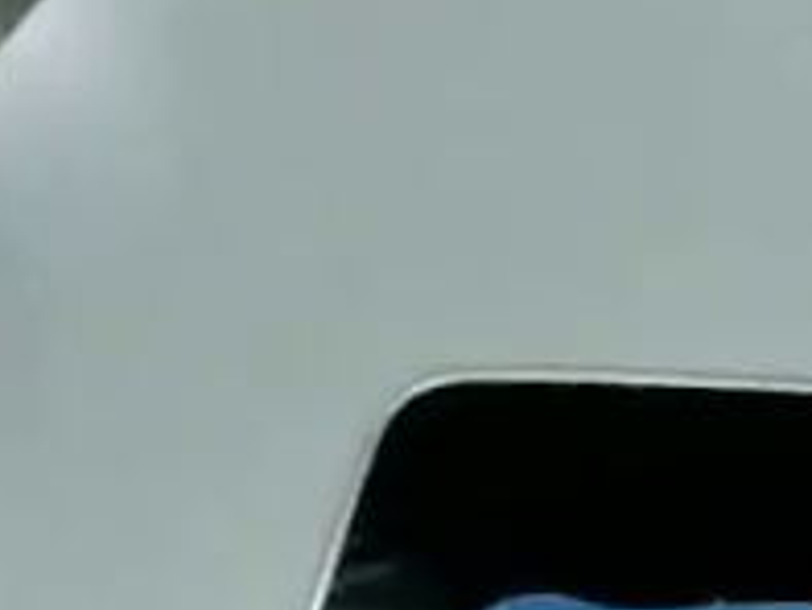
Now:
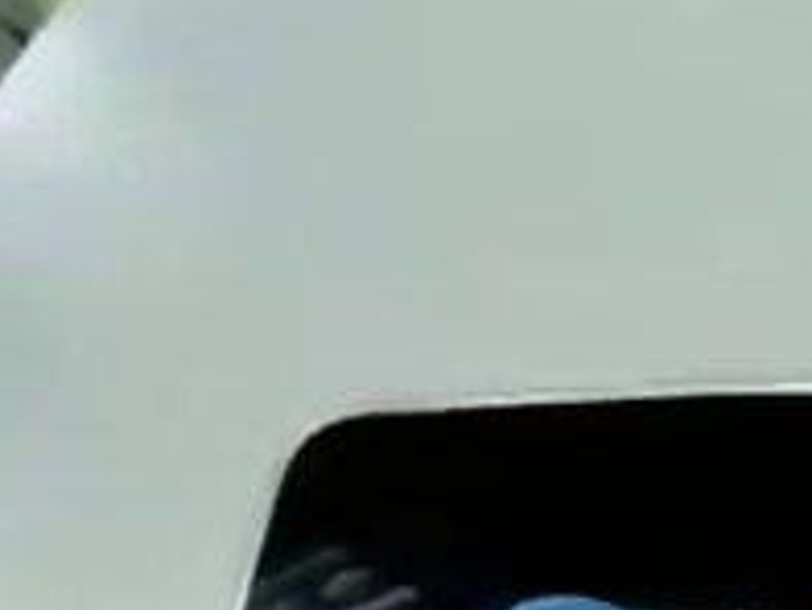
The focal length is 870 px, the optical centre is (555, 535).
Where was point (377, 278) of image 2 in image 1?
[452, 248]
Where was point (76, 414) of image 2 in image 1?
[104, 367]
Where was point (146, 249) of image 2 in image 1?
[186, 199]
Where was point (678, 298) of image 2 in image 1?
[785, 299]
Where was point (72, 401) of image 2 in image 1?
[99, 354]
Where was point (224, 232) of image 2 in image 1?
[276, 188]
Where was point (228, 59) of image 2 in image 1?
[277, 11]
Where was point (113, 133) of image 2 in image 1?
[147, 79]
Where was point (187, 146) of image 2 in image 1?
[232, 96]
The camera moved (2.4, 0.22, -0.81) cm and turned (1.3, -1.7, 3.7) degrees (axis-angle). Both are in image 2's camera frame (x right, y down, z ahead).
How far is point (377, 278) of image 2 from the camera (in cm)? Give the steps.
In image 1: (452, 248)
Lens distortion: too large to triangulate
Estimated depth ≈ 22.7 cm
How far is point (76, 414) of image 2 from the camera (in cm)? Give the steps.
In image 1: (104, 367)
Lens distortion: too large to triangulate
Estimated depth ≈ 27.6 cm
